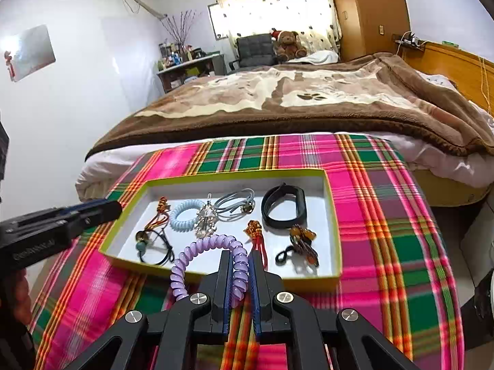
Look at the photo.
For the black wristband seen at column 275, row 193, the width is 5 cm.
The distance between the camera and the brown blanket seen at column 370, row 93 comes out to 78 cm.
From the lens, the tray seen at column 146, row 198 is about 32 cm away.
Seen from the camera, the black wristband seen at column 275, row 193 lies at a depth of 26 cm.
